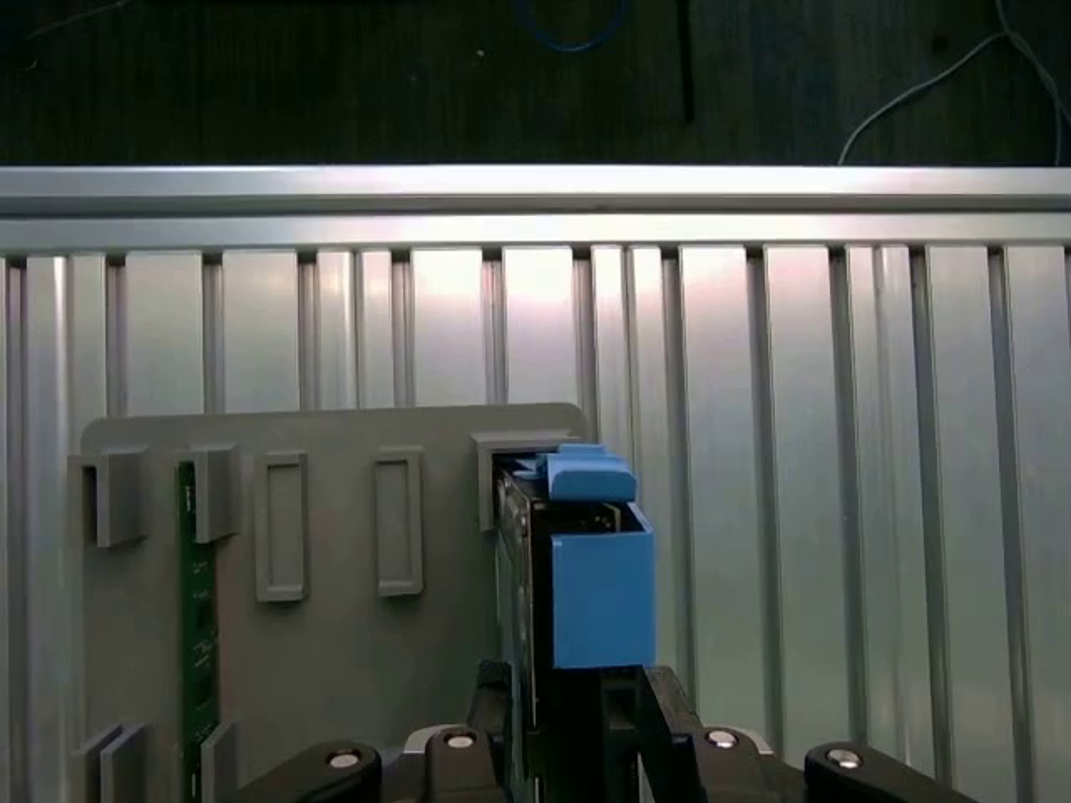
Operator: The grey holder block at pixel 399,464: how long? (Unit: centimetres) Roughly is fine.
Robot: 6cm.
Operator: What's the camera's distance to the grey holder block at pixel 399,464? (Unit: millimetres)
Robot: 265mm.
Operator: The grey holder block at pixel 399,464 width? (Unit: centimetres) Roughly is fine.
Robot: 2cm.
